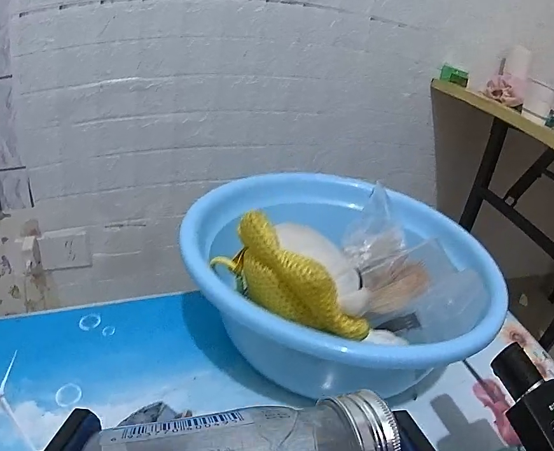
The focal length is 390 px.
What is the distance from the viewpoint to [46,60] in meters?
0.574

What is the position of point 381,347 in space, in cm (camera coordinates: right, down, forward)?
(5.4, 6.0, 18.6)

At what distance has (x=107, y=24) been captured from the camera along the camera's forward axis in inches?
23.04

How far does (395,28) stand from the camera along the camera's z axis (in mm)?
756

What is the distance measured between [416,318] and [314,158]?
25.94 inches

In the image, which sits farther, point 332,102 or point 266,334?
point 332,102

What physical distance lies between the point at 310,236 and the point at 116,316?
0.653 feet

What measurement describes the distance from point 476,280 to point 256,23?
24.45 inches

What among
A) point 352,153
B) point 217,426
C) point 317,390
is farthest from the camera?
point 352,153

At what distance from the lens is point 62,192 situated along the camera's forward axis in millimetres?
705

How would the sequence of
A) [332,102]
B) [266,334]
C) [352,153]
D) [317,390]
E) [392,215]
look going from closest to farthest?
[266,334], [317,390], [392,215], [332,102], [352,153]

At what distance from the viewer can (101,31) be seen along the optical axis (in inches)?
23.12

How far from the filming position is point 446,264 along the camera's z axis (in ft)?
0.819

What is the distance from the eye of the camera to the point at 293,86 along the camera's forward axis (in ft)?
2.503

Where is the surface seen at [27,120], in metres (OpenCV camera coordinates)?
(-0.453, -0.222, 0.611)

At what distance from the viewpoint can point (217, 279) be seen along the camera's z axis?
22.3cm

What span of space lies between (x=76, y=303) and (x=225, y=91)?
596 mm

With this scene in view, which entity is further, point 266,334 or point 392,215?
point 392,215

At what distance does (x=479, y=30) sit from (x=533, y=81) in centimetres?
30.4

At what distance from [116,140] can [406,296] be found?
637mm

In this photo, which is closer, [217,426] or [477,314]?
[217,426]

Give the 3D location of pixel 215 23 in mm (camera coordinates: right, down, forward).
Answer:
(-102, -379, 652)

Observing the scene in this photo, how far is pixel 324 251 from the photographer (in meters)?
0.210
